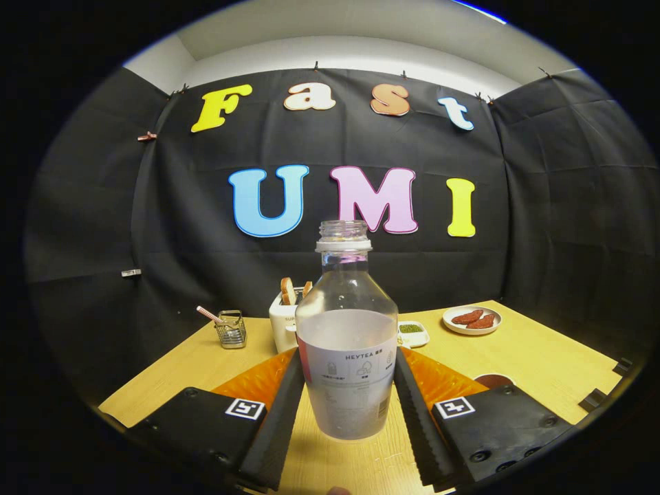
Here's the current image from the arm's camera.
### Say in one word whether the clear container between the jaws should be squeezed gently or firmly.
Gently

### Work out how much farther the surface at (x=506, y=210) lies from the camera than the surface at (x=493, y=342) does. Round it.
47 centimetres

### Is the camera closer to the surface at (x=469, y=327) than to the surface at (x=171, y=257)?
Yes

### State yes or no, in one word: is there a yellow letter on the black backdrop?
Yes

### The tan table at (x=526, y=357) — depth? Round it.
33 centimetres

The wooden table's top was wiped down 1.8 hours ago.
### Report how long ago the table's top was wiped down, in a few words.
1.8 hours ago

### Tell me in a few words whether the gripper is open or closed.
Partly open, around a bottle

